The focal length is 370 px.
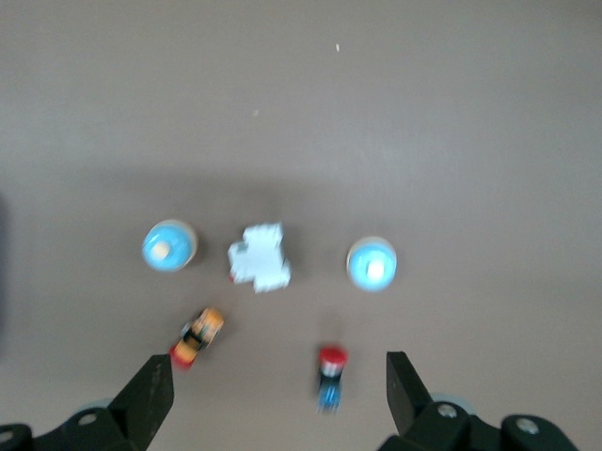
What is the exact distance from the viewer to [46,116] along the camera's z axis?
1.522 feet

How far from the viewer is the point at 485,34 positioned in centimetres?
43.5

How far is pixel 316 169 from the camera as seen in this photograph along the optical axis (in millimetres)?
466

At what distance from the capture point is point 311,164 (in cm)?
46.5

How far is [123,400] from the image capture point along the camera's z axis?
0.376ft

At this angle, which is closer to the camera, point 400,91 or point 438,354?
point 400,91

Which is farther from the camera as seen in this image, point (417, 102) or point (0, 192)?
point (0, 192)

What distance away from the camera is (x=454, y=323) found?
49.2cm

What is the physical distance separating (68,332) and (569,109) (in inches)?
28.61

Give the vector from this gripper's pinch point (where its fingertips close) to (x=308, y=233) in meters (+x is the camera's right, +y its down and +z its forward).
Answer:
(0.017, -0.051, 0.315)

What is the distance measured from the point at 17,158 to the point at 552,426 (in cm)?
59.8

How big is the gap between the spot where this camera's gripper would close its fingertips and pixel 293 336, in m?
0.350

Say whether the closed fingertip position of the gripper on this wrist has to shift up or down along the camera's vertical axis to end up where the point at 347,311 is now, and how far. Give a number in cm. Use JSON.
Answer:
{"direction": "down", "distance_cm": 5.5}

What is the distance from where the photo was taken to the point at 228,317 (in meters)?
0.499

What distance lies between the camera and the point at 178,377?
0.516m

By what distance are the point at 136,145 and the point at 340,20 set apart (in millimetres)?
299

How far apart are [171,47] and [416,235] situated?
389 mm

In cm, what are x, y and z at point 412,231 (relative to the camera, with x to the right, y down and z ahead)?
(14.2, 0.6, 47.5)

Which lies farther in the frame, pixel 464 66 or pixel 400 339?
pixel 400 339

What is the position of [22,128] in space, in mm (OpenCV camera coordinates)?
(-364, -128, 467)

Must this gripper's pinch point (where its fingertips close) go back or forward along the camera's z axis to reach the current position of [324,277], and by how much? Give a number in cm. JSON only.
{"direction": "forward", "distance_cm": 32.4}

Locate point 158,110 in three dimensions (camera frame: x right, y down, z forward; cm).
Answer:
(-18.4, -14.8, 45.9)

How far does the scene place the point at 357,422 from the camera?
0.519 m

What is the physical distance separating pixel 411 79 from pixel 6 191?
21.51 inches

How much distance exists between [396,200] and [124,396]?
15.93 inches
